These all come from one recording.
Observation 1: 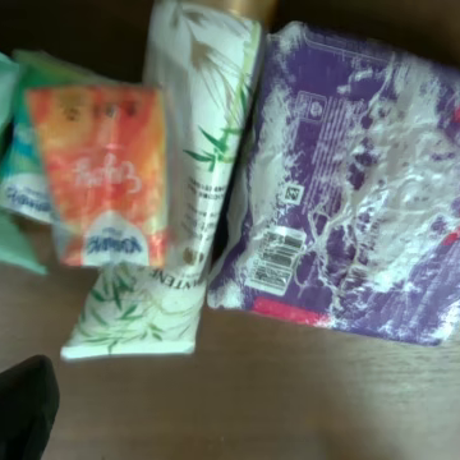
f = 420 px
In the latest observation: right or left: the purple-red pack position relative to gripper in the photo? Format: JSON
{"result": "right"}
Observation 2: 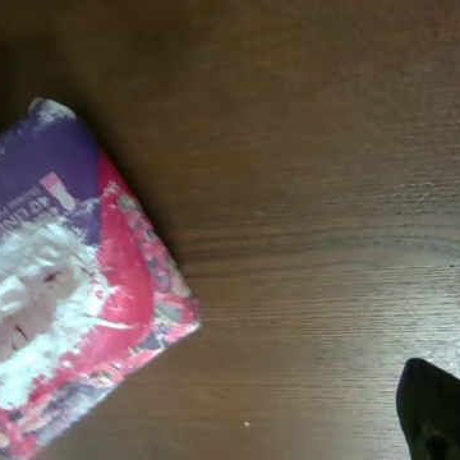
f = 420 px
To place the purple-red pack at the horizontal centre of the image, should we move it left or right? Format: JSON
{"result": "right"}
